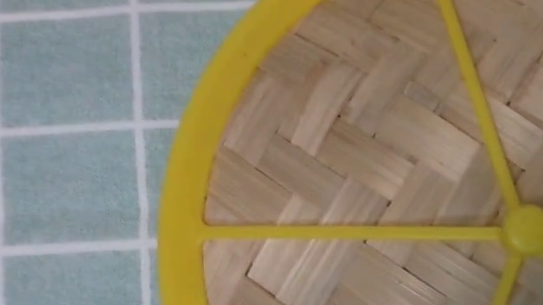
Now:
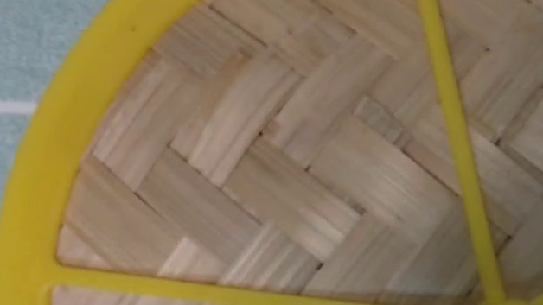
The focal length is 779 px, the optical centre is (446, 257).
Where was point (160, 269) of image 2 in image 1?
[278, 219]
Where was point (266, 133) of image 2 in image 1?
[343, 115]
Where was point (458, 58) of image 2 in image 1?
[476, 49]
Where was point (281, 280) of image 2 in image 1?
[362, 216]
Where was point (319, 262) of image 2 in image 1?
[388, 200]
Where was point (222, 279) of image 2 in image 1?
[321, 221]
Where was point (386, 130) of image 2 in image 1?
[428, 104]
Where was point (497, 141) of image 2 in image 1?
[508, 102]
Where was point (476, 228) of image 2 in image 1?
[498, 165]
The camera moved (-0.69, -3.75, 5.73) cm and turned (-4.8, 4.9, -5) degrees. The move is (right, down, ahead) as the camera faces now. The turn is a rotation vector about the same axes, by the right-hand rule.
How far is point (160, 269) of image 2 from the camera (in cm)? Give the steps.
Match in image 1: (278, 219)
Lens distortion: small
With the camera's turn undone = (278, 219) rotated by (4.8, -4.9, 5) degrees = (212, 134)
Shift in y = 134 - 269 = -135 px
Pixels from centre = 134 - 257 = -123 px
Depth = (focal length * move down - pixels from centre * move ahead) / shift = (779 * (-3.75) - (-123) * 5.73) / (-135) = (-2921.25 - (-704.79)) / (-135) = -2216.46 / (-135) = 16.4 cm
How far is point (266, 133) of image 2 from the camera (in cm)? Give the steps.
Match in image 1: (343, 115)
Lens distortion: small
With the camera's turn undone = (343, 115) rotated by (4.8, -4.9, 5) degrees = (288, 32)
Shift in y = 32 - 133 = -101 px
Pixels from centre = 32 - 257 = -225 px
Depth = (focal length * move down - pixels from centre * move ahead) / shift = (779 * (-3.75) - (-225) * 5.73) / (-101) = (-2921.25 - (-1289.25)) / (-101) = -1632 / (-101) = 16.2 cm
